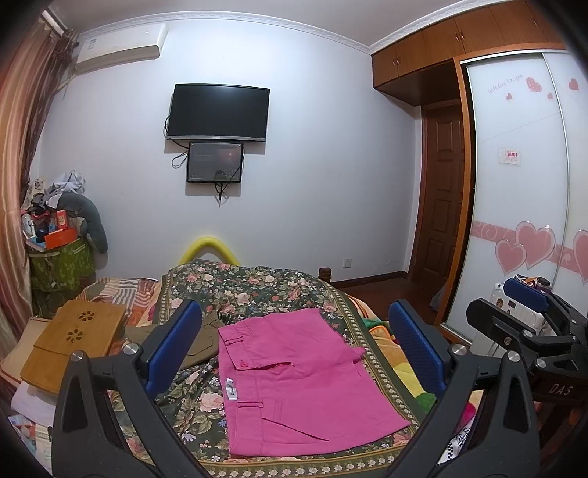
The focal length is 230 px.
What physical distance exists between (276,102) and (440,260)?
2.159 meters

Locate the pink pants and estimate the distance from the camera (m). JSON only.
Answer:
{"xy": [297, 379], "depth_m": 0.431}

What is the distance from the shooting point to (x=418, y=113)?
207.4 cm

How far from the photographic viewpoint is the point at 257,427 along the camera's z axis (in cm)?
26.5

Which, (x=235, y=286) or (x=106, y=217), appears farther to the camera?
(x=106, y=217)

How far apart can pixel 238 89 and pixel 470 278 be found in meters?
2.106

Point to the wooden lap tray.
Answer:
(77,342)

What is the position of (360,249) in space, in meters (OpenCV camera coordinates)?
(0.658, 0.128, 2.208)

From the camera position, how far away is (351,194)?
2016 millimetres

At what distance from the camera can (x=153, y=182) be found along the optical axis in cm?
139.5

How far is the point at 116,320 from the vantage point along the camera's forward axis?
1.958 feet

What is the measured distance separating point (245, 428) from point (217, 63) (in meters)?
2.066

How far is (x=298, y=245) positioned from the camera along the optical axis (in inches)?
76.10

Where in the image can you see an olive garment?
[198,331]

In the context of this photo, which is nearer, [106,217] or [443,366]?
[443,366]

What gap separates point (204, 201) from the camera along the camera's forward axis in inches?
61.90

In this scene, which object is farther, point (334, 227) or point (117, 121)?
point (334, 227)

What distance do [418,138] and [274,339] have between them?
8.556ft

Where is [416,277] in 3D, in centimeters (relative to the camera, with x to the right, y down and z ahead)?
(139.2, 45.7, 229.2)

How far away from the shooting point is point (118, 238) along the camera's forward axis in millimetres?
1358

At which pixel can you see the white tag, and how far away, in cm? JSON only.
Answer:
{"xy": [230, 389], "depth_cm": 35.5}
